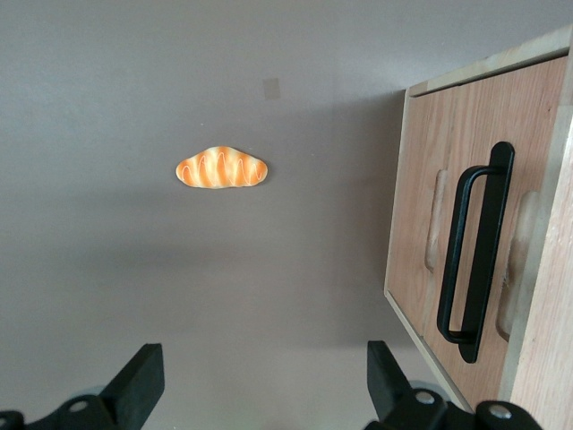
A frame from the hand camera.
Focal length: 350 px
I need the approach-axis distance from the fingertips to the long black bar handle located at <474, 255>.
162 millimetres
do i go right to grab the long black bar handle located at <474, 255>?
Yes
